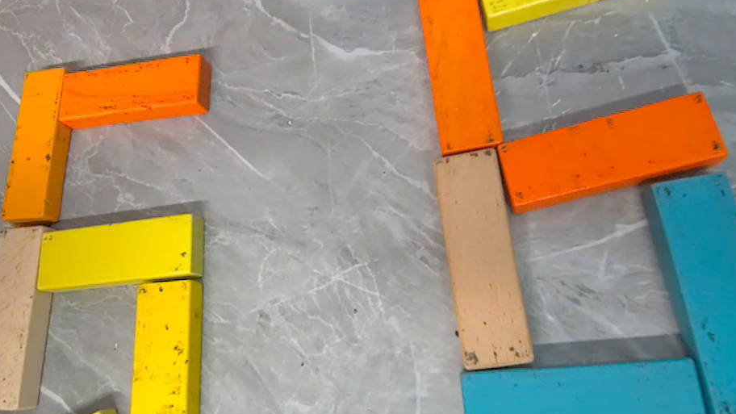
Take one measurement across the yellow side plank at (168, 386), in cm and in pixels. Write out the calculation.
True size ≈ 3.5 cm
Edges: (131, 385), (200, 387)
Apparent size = √((200 - 131)² + (387 - 385)²) = 69 px
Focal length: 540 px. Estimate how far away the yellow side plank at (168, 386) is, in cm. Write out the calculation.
Depth = focal length · true size / apparent size = 540 · 3.5 / 69 = 27.4 cm
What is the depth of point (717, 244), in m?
0.22
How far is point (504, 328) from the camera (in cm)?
23.2
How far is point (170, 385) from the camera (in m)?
0.27
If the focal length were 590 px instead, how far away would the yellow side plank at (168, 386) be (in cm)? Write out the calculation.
Depth = focal length · true size / apparent size = 590 · 3.5 / 69 = 29.9 cm
